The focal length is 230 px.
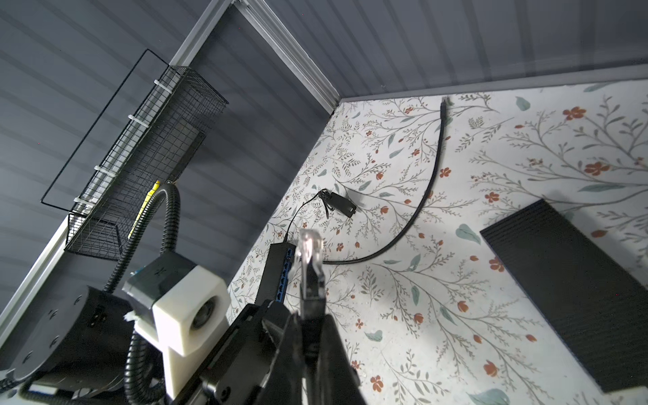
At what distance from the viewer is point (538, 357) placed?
208 mm

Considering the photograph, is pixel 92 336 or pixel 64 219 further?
pixel 64 219

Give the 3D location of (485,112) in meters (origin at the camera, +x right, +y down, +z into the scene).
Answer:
(0.267, -0.123, 0.349)

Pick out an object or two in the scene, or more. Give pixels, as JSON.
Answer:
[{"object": "clear plug", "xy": [311, 249]}]

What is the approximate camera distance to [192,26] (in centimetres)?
51.3

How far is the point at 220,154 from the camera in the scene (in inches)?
24.56

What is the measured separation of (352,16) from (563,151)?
39.8 cm

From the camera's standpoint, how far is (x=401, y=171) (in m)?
0.411

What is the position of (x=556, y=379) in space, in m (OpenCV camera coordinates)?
(0.211, 0.147, 0.196)

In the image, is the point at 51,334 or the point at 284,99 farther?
the point at 284,99

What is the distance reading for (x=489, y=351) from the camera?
231 millimetres

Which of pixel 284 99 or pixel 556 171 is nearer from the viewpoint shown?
pixel 556 171

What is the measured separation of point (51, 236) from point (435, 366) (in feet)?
2.402

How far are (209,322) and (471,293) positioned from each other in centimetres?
28.1

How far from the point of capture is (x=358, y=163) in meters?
0.502

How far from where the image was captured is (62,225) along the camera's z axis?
480 mm

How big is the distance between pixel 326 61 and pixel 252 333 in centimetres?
63.3

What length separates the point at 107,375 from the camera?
0.163m
